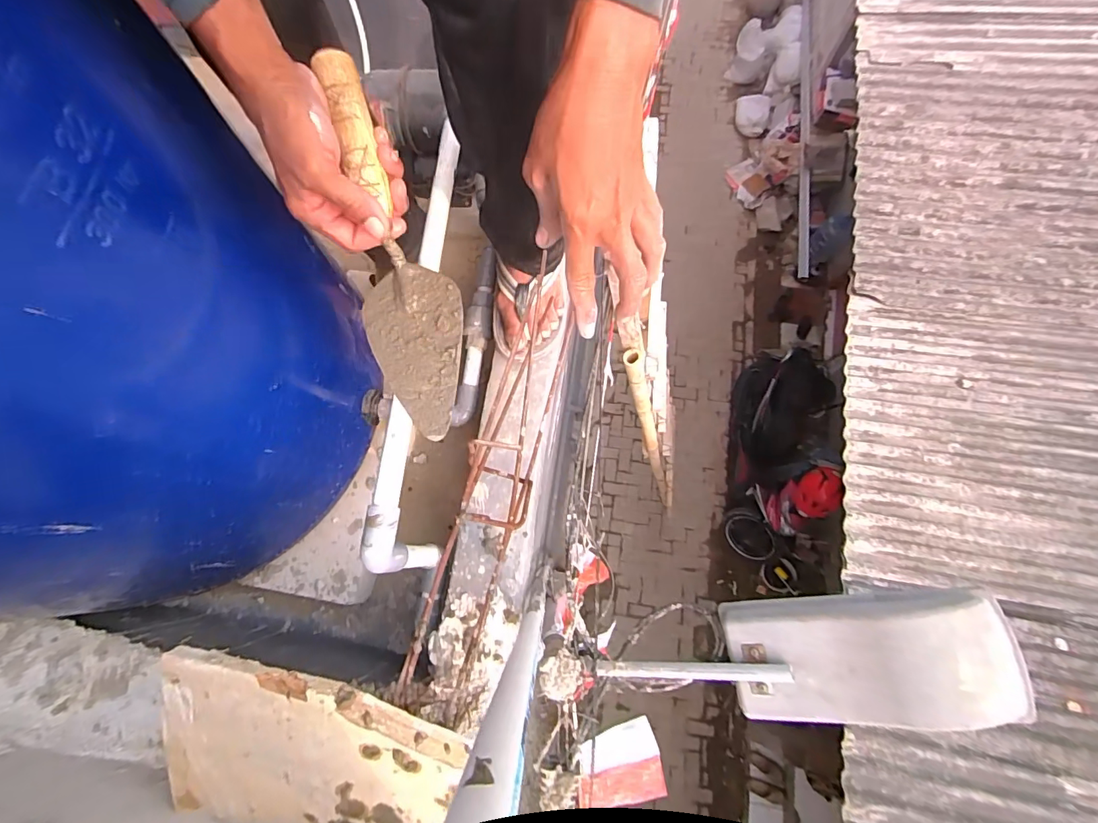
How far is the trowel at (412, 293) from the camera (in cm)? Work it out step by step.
Edge pixels: (346, 53), (427, 439)
True size ~ 34.2 cm
Size in the image = sqrt((427 - 346)**2 + (439 - 53)**2) = 394 px
Focal length ~ 470 px
Depth = focal length * true size / size in the image = 470 * 34.2 / 394 = 40.8 cm
